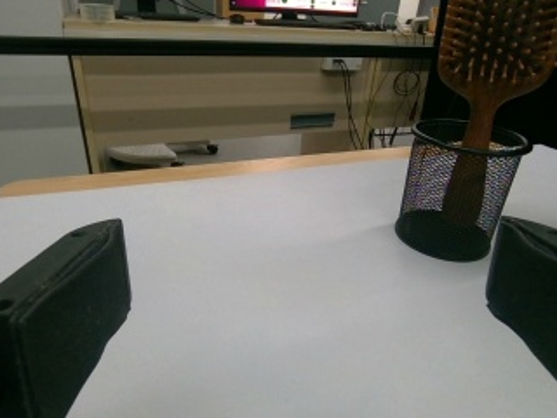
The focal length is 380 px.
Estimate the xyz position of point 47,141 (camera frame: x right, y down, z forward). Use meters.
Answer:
(-0.776, -0.225, 1.243)

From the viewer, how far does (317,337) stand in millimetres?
235

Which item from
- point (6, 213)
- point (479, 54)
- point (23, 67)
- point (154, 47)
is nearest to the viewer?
point (479, 54)

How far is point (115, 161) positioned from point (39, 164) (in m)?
0.68

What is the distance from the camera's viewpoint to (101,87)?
1.27 metres

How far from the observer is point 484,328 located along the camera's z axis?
250 millimetres

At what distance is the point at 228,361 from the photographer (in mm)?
213

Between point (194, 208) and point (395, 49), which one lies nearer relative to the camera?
point (194, 208)

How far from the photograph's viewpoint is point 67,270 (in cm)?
6.8

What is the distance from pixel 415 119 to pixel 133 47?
4.353 ft

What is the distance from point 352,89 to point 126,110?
928mm

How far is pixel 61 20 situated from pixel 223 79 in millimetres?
547

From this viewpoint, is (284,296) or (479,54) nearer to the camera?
(284,296)

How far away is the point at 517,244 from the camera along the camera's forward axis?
0.268 ft

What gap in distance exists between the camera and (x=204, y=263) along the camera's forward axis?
0.29m

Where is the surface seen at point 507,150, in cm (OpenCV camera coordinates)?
(16.5, -4.2, 27.5)

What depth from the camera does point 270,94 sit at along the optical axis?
152.2cm

